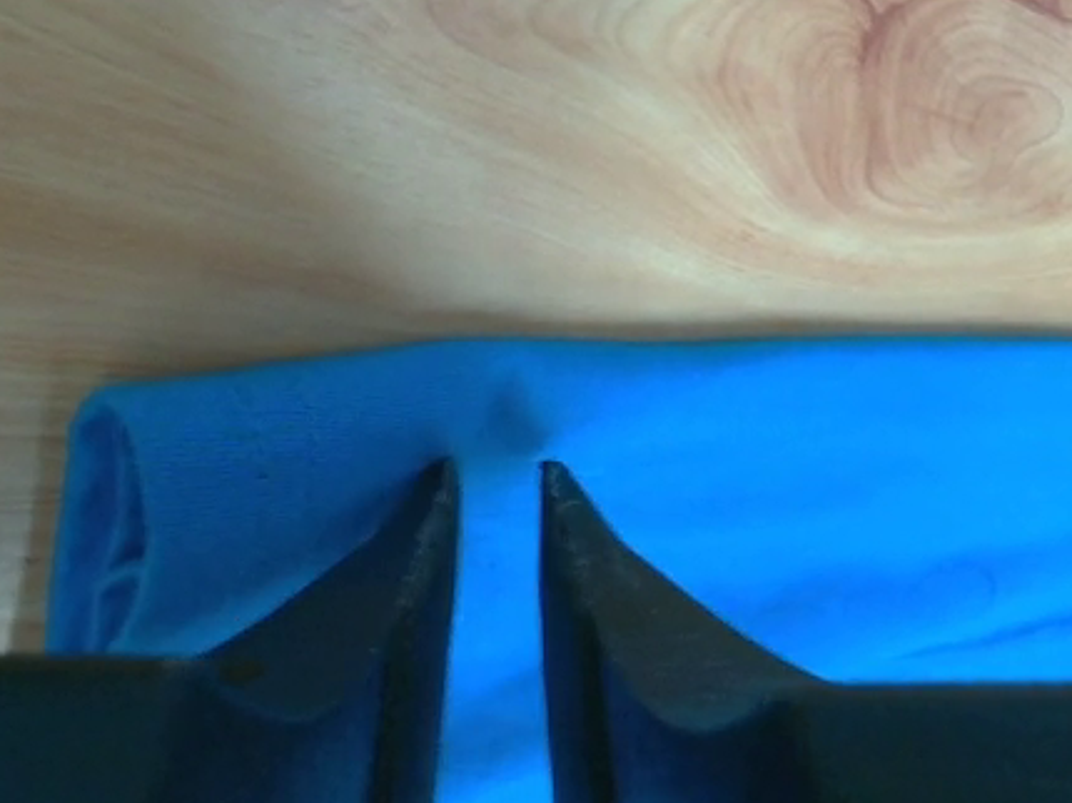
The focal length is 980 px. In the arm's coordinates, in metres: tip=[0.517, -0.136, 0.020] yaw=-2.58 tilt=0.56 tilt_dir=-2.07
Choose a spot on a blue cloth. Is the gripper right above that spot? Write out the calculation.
Blue cloth: at (896, 509)
Going straight down, the gripper lands at: (480, 466)
Offset right in the picture ≈ 0.114 m
Offset up in the picture ≈ -0.063 m
Picture right, in the arm's axes = (cos(yaw), sin(yaw)) = (cos(-2.58), sin(-2.58)) = (-0.846, -0.533)
Picture up, in the arm's axes = (-sin(yaw), cos(yaw)) = (0.533, -0.846)
Move = offset right × picture right + offset up × picture up = 0.114 × (-0.846, -0.533) + (-0.063) × (0.533, -0.846) = (-0.130, -0.007) m
Target = tip + move = (0.517, -0.136) + (-0.130, -0.007) = (0.387, -0.143) m
Length of the move = √((-0.130)² + (-0.007)²) = 0.130 m
Lined up (within 0.02 m)? 0.130 ≥ 0.02, so no
